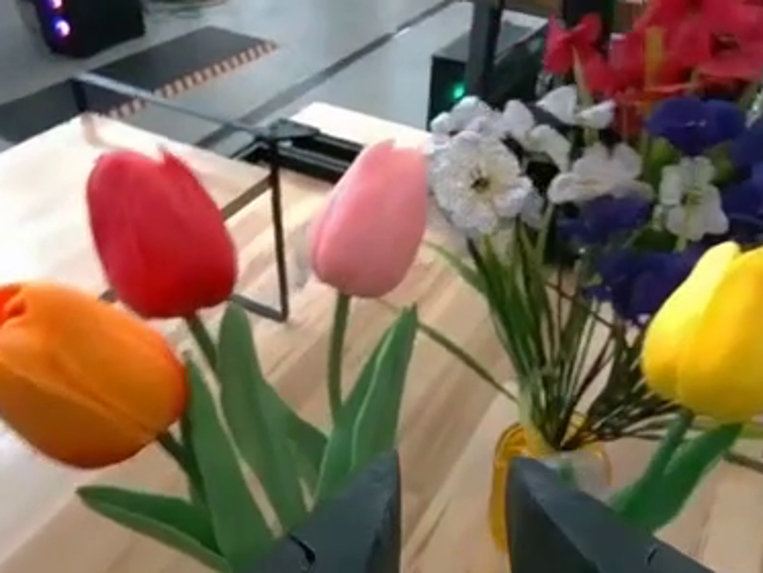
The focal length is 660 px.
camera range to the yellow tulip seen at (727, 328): 15.8 centimeters
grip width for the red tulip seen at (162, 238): 3.3 centimeters
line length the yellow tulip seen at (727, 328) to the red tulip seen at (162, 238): 14.1 centimeters
